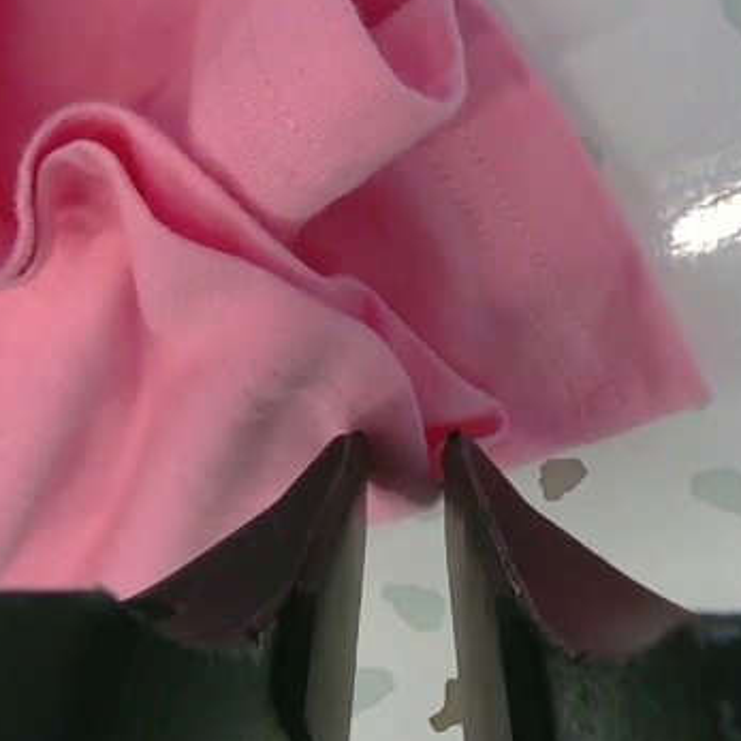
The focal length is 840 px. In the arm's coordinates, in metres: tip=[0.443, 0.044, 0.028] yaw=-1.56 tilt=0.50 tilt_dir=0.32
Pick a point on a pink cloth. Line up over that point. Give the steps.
Pink cloth: at (139, 257)
Going straight down, the gripper lands at: (402, 455)
Offset right in the picture ≈ -0.039 m
Offset up in the picture ≈ 0.037 m
Picture right, in the arm's axes = (cos(yaw), sin(yaw)) = (cos(-1.56), sin(-1.56)) = (0.011, -1.000)
Picture up, in the arm's axes = (-sin(yaw), cos(yaw)) = (1.000, 0.011)
Move = offset right × picture right + offset up × picture up = -0.039 × (0.011, -1.000) + 0.037 × (1.000, 0.011) = (0.037, 0.039) m
Target = tip + move = (0.443, 0.044) + (0.037, 0.039) = (0.480, 0.083) m
Length of the move = √(0.037² + 0.039²) = 0.054 m
Lined up before the move (within 0.02 m)? 0.054 ≥ 0.02, so no
